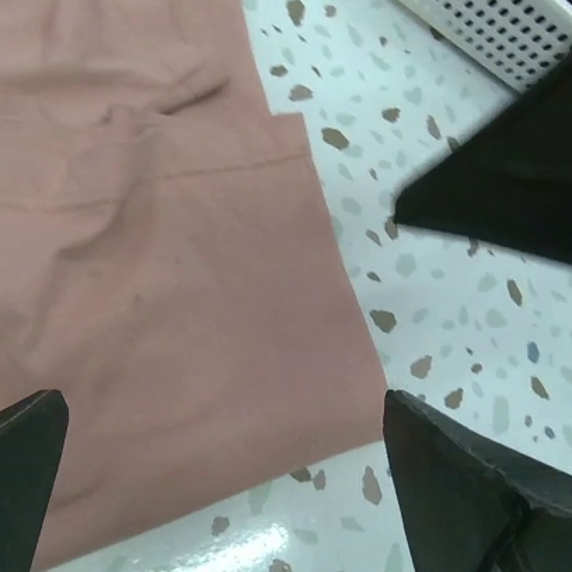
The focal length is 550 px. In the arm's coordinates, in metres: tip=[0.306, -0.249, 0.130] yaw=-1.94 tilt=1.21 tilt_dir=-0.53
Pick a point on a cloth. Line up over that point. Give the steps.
Cloth: at (70, 203)
Where the gripper would land: (127, 444)
Offset right in the image: about -0.038 m
Offset up in the image: about 0.118 m
Image right, in the arm's axes = (cos(yaw), sin(yaw)) = (cos(-1.94), sin(-1.94)) = (-0.361, -0.933)
Image up, in the arm's axes = (-sin(yaw), cos(yaw)) = (0.933, -0.361)
Move = offset right * image right + offset up * image up = -0.038 * (-0.361, -0.933) + 0.118 * (0.933, -0.361) = (0.124, -0.007) m
Goal = tip + move = (0.306, -0.249) + (0.124, -0.007) = (0.430, -0.256) m
Length of the move = sqrt(0.124^2 + (-0.007)^2) = 0.124 m
Lined up to begin with (within 0.02 m)? 0.124 >= 0.02, so no
